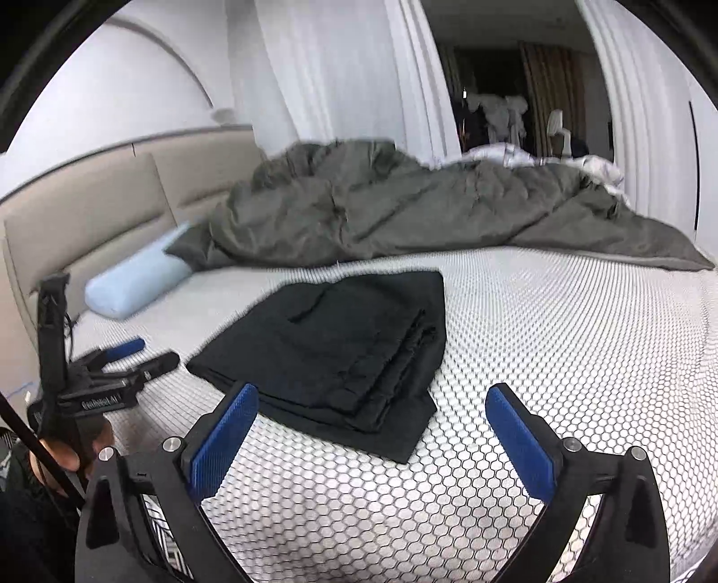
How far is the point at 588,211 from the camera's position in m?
0.46

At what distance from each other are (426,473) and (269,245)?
652mm

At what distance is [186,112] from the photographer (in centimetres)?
116.9

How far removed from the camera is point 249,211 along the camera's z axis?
739 millimetres

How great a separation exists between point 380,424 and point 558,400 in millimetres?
165

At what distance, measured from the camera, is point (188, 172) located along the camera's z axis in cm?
119.4

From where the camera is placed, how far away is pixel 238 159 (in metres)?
1.57

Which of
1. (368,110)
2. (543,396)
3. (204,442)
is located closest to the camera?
(204,442)

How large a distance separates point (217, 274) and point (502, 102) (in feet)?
11.29

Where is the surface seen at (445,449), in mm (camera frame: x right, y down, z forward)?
(61, 111, 190)

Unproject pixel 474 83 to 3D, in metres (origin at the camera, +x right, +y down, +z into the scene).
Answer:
(1.341, -2.800, 2.432)

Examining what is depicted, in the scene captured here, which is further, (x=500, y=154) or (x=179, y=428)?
(x=500, y=154)

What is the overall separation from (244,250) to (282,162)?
0.42 m

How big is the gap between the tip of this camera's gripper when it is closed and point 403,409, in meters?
0.11

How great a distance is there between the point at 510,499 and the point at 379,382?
0.15 m

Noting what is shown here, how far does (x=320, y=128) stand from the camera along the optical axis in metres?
1.63

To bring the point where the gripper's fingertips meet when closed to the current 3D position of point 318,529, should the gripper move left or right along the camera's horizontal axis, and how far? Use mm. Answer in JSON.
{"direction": "left", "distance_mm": 35}

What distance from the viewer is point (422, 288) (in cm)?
38.6

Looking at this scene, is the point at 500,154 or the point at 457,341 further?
the point at 500,154

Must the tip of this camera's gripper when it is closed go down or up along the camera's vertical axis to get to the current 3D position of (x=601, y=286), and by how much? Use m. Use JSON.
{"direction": "up", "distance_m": 0.071}

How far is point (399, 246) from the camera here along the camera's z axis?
595 mm

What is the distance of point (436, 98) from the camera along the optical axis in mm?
1295

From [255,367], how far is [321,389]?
9.0cm

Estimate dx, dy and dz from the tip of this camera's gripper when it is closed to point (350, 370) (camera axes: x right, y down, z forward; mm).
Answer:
(-17, 23, 127)

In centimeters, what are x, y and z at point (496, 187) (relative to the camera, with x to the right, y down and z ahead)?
(34.8, -32.3, 64.1)

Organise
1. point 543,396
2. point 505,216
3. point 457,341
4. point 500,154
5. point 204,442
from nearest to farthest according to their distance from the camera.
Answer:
1. point 204,442
2. point 543,396
3. point 457,341
4. point 505,216
5. point 500,154

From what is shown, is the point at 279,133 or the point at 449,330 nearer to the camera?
the point at 449,330
